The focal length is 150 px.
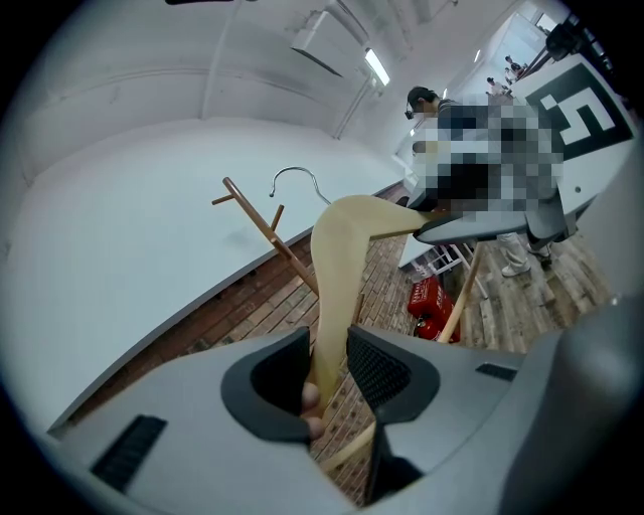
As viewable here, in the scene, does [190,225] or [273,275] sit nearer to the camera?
[190,225]

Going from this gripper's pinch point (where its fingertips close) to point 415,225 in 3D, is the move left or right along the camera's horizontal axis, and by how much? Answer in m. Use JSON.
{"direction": "right", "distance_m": 0.082}

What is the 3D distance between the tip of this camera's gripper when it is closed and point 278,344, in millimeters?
45

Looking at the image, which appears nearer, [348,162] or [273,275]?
[273,275]

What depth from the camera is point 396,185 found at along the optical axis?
2911 mm

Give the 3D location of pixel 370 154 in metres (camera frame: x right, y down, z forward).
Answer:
(1.040, -2.243, 2.853)

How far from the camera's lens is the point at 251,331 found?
562 mm

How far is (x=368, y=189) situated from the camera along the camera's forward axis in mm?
1581

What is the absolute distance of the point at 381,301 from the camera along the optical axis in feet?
3.20

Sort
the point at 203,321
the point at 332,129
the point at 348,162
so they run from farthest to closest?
the point at 332,129 → the point at 348,162 → the point at 203,321

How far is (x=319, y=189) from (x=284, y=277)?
2.352 feet

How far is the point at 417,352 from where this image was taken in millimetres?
65

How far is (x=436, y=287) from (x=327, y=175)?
134.1 cm

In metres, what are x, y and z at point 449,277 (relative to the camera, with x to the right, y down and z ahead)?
(1.568, 0.246, 1.562)

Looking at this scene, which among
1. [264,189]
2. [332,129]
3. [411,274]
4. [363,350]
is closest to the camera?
[363,350]

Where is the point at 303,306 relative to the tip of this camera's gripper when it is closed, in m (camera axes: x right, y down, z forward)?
(-0.104, 0.189, 0.616)

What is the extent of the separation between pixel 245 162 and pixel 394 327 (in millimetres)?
1509

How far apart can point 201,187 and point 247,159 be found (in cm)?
44.7

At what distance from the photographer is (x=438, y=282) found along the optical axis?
3.651ft

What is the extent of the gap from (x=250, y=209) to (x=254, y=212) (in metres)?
0.02

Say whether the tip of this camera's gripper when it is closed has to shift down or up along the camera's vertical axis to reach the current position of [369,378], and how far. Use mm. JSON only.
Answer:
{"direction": "down", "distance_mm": 24}

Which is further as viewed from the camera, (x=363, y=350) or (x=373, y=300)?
(x=373, y=300)

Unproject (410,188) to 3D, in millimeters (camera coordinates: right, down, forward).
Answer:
(2192, -1736, 3332)

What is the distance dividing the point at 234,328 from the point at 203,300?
6.71 inches

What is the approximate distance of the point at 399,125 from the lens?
3.11 metres

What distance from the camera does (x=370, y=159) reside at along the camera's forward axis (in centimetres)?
254.1

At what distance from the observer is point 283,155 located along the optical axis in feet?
3.74
